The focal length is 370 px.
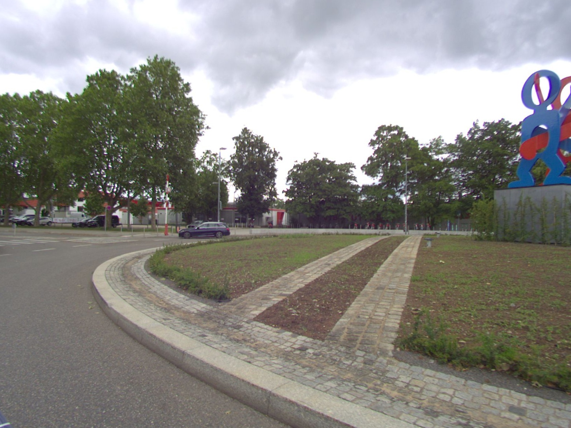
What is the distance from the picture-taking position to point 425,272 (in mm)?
8487

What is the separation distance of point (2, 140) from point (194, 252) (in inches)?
1867

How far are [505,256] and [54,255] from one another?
19613 mm

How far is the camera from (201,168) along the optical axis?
63.1 metres

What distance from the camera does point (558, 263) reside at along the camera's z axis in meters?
9.44

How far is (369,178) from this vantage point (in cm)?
5702

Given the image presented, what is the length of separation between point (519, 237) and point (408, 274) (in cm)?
1023

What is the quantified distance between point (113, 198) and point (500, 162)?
5142 centimetres

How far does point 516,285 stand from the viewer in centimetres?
705

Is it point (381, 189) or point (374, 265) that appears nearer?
point (374, 265)

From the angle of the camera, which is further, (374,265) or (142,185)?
(142,185)

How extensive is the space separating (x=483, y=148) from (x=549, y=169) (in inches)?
1215

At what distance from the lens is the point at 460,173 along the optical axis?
49.9 m

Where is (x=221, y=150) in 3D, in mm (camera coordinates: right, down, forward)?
(-6267, -6036, 35771)

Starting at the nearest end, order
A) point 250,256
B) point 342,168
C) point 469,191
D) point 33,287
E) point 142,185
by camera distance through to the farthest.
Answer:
point 33,287
point 250,256
point 142,185
point 469,191
point 342,168

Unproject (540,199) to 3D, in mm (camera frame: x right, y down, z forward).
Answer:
(10424, -569, 15702)

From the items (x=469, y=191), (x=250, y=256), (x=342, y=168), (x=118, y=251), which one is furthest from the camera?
(x=342, y=168)

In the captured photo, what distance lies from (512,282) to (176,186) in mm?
41172

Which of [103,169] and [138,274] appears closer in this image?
[138,274]

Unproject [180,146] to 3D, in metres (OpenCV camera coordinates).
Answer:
(-12.27, -7.59, 42.02)

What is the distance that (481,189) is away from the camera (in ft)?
157

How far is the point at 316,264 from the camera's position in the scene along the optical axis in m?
10.3

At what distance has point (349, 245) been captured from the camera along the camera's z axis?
16.7 metres
